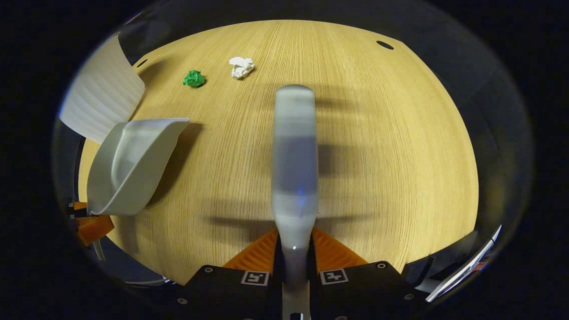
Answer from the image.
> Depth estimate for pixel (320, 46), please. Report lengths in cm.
24.4 cm
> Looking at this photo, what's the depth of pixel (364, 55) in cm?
23.6 cm
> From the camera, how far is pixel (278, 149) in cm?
11.2 cm
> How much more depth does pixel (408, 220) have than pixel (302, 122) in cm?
2.7 cm
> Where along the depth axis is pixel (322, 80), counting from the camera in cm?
20.9 cm
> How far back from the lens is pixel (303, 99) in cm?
11.9 cm
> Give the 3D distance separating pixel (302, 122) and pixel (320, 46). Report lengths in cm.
27.1 cm
